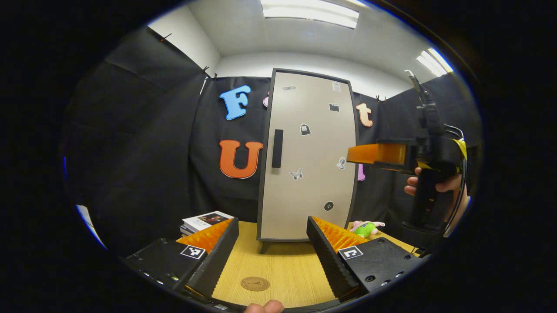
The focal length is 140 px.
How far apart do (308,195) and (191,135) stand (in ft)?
3.04

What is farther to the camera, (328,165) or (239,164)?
(239,164)

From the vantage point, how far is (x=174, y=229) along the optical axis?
2.123 ft

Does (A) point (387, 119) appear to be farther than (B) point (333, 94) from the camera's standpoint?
Yes

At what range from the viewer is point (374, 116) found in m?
0.96

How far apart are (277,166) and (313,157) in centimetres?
12.9

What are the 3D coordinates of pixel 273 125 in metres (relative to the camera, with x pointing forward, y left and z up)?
(0.479, 0.012, 0.126)

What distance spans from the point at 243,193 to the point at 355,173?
27.44 inches

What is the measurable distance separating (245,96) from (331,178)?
92.9 centimetres

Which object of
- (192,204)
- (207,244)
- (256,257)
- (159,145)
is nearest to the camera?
(207,244)

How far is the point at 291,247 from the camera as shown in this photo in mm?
550

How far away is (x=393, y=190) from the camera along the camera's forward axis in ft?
2.73

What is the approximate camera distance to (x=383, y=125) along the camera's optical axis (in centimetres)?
91.2

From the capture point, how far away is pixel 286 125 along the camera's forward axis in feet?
1.58

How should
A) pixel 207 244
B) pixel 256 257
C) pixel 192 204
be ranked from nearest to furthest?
pixel 207 244 < pixel 256 257 < pixel 192 204

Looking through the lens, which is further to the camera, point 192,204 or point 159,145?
point 192,204

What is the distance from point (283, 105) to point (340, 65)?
1327 mm

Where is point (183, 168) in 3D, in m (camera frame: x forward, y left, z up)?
(0.816, 0.659, -0.093)

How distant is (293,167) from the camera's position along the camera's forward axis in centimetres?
47.3

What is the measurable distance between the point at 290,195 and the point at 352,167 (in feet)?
0.87

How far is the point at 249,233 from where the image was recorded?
2.223 ft

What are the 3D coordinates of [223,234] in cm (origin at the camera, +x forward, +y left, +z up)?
(10.3, 4.9, -8.1)

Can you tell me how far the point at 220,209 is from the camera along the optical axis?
2.868 ft
